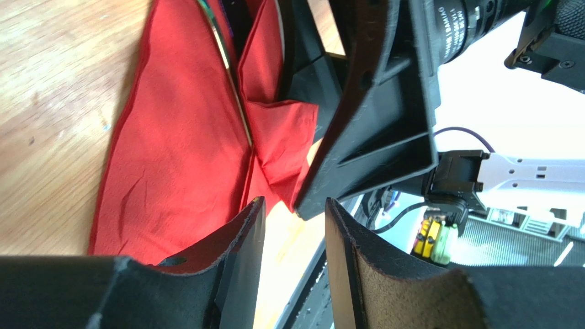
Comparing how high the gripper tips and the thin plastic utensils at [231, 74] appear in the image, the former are lower.
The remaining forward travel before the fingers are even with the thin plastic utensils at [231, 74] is 7.3 cm.
